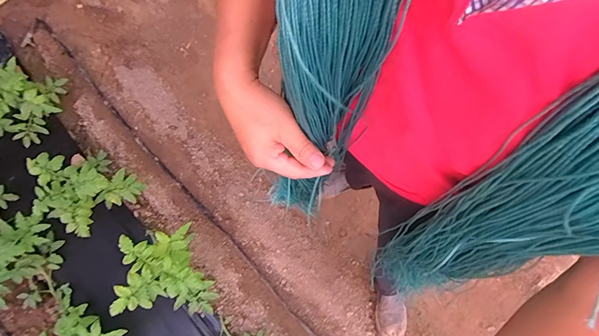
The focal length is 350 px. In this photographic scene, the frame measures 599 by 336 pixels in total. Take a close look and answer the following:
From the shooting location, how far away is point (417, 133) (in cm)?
24.0

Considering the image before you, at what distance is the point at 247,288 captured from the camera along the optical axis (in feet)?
3.81

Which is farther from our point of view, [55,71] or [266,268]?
[55,71]

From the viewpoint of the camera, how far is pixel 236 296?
46.29 inches

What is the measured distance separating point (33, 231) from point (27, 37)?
78.5cm

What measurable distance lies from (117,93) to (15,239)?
58.9cm

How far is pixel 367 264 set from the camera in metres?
1.25

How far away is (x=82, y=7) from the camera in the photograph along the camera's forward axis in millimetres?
1410

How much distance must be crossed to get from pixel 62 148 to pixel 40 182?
1.009ft

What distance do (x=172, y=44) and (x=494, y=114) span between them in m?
1.53

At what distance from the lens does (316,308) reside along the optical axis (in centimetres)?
113.8

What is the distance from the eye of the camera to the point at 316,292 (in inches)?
45.46

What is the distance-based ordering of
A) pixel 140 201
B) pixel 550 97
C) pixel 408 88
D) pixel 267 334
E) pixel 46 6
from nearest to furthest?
pixel 550 97
pixel 408 88
pixel 267 334
pixel 140 201
pixel 46 6

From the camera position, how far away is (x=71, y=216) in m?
1.06

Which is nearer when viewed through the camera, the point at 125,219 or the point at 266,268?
the point at 266,268

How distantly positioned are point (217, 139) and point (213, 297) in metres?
0.58

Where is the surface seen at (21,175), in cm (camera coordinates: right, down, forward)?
(-105.5, 3.0, 132.2)

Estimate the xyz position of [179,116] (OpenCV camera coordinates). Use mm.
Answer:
(-462, -197, 1348)

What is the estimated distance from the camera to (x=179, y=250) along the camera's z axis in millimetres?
1014

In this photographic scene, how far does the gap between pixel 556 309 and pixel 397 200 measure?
216mm

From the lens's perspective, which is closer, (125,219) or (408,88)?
(408,88)

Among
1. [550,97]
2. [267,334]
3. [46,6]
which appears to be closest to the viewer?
[550,97]

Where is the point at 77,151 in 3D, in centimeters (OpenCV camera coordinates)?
(-84.0, -6.4, 132.2)
